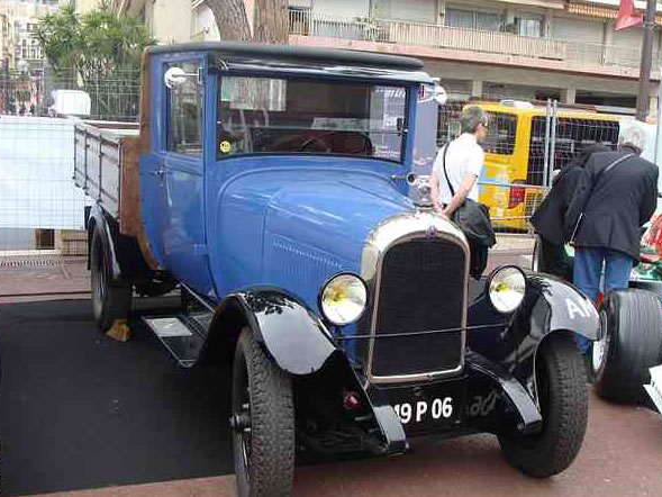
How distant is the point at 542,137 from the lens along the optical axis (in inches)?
528

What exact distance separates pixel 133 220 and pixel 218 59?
174cm

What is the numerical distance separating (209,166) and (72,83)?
709 cm

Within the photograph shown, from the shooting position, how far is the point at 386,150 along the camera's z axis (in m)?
4.68

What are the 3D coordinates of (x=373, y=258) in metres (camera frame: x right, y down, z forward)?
(0.18, 0.04, 3.30)

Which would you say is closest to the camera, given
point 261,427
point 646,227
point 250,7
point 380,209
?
point 261,427

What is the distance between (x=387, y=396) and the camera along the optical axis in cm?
336

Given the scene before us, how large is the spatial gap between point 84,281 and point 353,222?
16.7 ft

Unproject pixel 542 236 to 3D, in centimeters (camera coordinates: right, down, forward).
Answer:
(170, -9, 628)

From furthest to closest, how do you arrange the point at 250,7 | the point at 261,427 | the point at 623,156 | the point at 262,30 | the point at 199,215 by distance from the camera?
the point at 250,7 > the point at 262,30 > the point at 623,156 > the point at 199,215 > the point at 261,427

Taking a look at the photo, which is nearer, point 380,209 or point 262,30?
point 380,209

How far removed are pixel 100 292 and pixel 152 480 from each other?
304cm

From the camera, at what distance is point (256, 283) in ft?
13.7

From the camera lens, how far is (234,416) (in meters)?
3.42

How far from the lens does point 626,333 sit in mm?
4836

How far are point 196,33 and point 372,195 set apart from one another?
26690 mm

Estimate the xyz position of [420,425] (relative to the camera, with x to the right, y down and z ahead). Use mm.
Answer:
(395, 779, 3440)

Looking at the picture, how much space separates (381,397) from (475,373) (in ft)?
1.73

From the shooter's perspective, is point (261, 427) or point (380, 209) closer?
point (261, 427)

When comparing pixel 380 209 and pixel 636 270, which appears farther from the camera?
pixel 636 270

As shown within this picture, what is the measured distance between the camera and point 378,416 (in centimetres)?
318

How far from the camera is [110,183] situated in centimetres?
593

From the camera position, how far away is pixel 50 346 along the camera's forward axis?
5.80m
